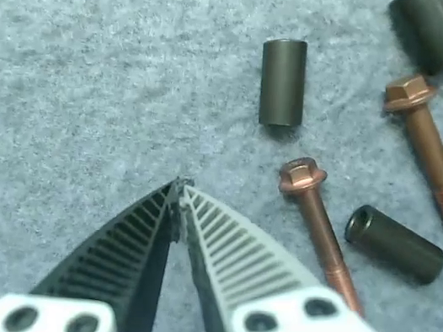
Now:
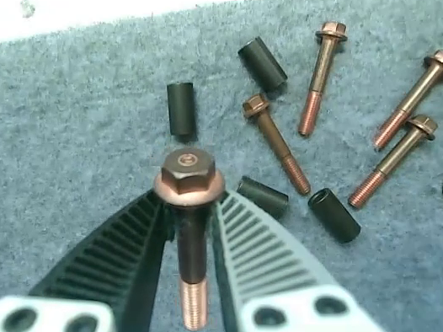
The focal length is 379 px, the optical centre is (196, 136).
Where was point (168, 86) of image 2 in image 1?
[267, 45]
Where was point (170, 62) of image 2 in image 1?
[271, 9]
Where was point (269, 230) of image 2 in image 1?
on the gripper
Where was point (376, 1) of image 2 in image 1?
out of view
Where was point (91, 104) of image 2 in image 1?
[136, 59]
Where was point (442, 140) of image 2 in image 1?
out of view
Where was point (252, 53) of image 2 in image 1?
[422, 4]
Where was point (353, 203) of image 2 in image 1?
out of view
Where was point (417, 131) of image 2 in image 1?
out of view
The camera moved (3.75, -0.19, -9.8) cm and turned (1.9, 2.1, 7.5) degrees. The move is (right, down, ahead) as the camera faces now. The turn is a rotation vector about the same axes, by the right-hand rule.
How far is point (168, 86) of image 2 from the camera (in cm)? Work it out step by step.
Same point in image 1: (267, 45)
Lens distortion: small
With the camera's turn undone = (267, 45) rotated by (-1.9, -2.1, -7.5) degrees = (241, 51)
Parallax in x = 241 - 168 = 73 px
Pixels from centre = 241 - 196 = 45 px
Depth = (focal length * move right - pixels from centre * move ahead) / parallax = (379 * 3.75 - 45 * (-9.8)) / 73 = (1421.25 - (-441)) / 73 = 1862.25 / 73 = 25.5 cm
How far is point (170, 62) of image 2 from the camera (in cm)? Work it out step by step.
Same point in image 1: (271, 9)
Lens distortion: small
With the camera's turn undone = (271, 9) rotated by (-1.9, -2.1, -7.5) degrees = (240, 16)
Parallax in x = 240 - 170 = 70 px
Pixels from centre = 240 - 196 = 44 px
Depth = (focal length * move right - pixels from centre * move ahead) / parallax = (379 * 3.75 - 44 * (-9.8)) / 70 = (1421.25 - (-431.2)) / 70 = 1852.45 / 70 = 26.5 cm
